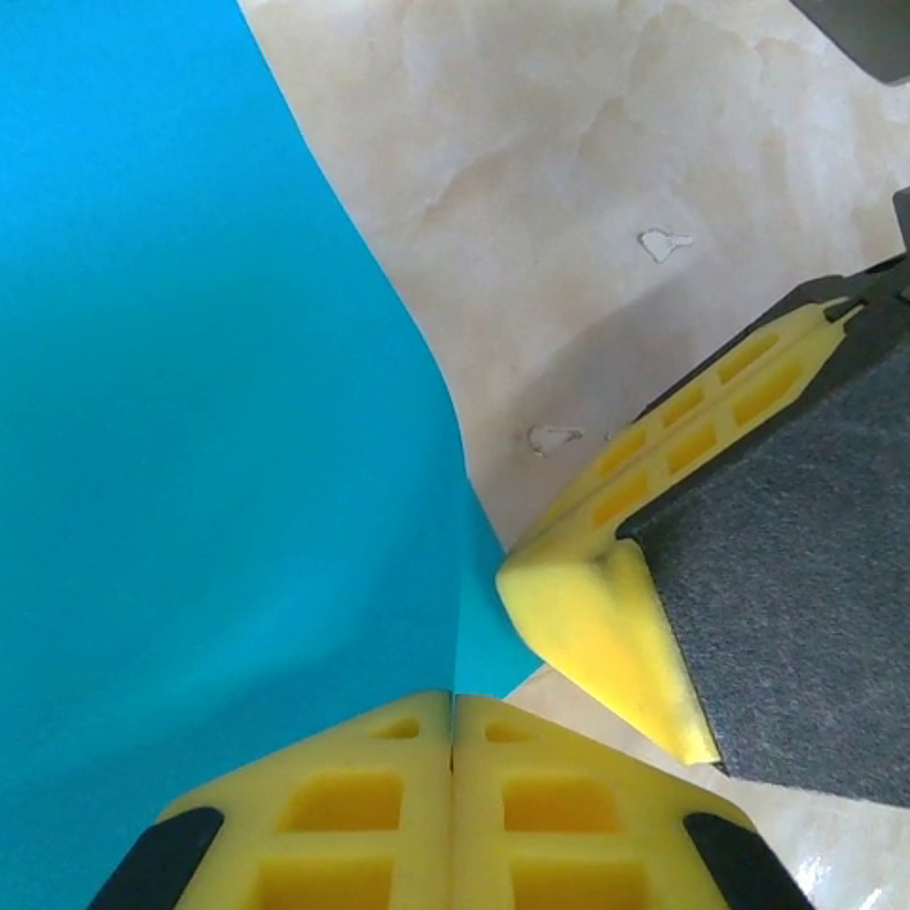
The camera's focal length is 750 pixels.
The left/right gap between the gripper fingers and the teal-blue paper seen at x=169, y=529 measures 4 cm to the left.
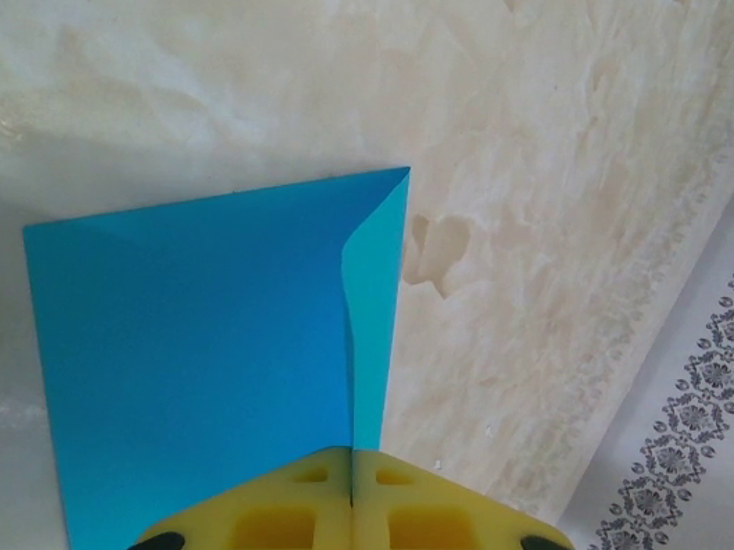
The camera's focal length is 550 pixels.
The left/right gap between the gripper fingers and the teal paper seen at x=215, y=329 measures 3 cm to the left.
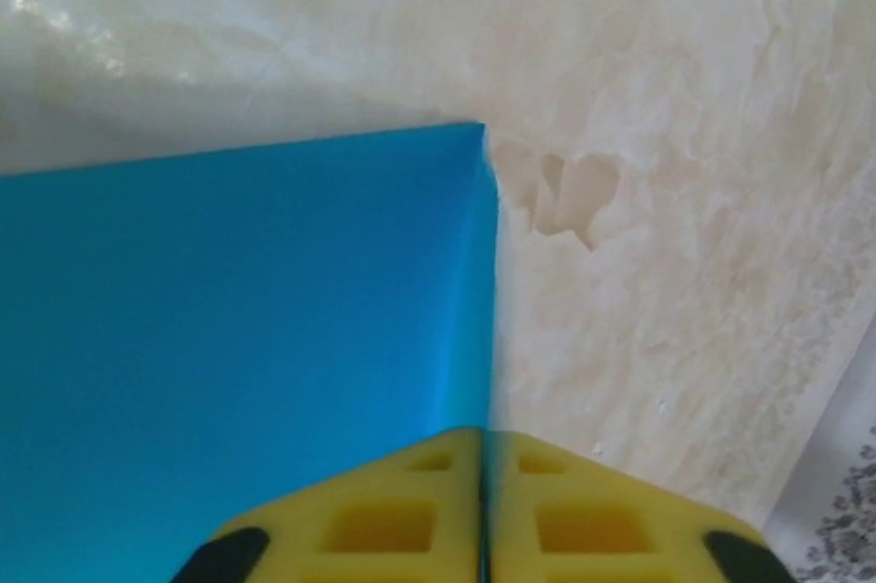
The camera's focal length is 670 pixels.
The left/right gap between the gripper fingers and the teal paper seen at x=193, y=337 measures 5 cm to the left.
